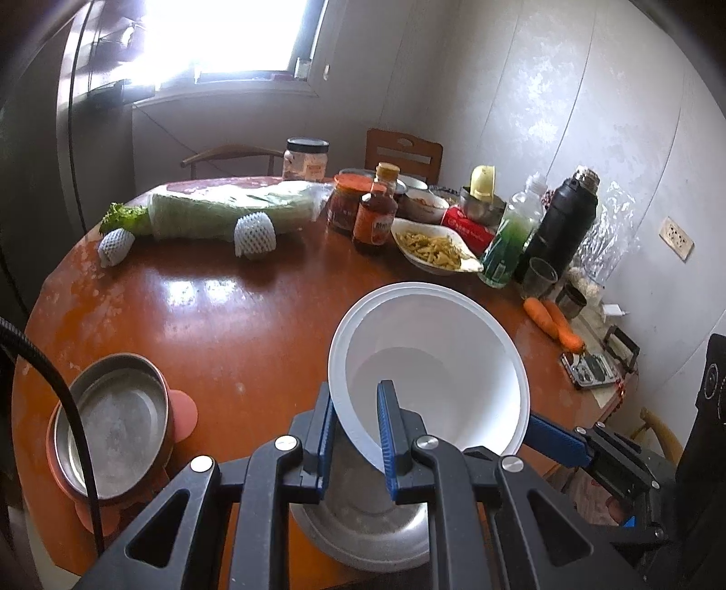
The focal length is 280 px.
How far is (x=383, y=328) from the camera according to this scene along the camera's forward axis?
0.486 feet

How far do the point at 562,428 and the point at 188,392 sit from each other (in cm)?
29.8

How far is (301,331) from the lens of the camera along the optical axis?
0.32m

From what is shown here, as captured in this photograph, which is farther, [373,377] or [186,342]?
[186,342]

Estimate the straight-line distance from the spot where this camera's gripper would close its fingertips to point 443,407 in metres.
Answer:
0.06

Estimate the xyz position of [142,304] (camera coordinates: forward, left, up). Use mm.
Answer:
(280, 284, 16)

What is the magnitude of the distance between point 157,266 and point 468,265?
0.53 metres

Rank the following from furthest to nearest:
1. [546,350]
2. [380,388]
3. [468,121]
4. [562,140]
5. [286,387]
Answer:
[468,121], [562,140], [546,350], [286,387], [380,388]

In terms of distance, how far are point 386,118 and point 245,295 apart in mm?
1390

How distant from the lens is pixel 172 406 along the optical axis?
180mm

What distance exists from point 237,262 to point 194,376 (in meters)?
0.20

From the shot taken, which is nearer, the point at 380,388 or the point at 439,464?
the point at 439,464

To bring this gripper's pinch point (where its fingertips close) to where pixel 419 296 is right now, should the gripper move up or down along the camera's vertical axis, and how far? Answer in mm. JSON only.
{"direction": "up", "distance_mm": 46}

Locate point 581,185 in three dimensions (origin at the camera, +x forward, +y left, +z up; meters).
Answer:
(0.349, -0.406, 0.243)

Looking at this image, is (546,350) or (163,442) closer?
(163,442)

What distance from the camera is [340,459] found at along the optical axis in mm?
219

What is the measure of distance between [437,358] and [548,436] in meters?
0.08

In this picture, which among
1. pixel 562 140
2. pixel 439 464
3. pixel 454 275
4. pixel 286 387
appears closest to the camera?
pixel 439 464

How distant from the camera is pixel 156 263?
34.0 cm

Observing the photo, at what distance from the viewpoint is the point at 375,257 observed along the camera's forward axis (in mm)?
467

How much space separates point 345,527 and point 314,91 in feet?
4.96

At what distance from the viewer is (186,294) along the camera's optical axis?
12.26 inches

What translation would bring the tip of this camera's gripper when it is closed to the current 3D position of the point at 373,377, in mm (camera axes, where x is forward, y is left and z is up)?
(23, -7, 1)

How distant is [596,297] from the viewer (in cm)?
52.4

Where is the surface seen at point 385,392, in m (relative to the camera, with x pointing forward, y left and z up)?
(0.109, -0.010, -0.030)

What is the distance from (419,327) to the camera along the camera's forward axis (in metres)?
0.16

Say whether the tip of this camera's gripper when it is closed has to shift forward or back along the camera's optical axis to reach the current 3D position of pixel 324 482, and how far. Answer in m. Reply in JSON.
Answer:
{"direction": "back", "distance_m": 0.060}
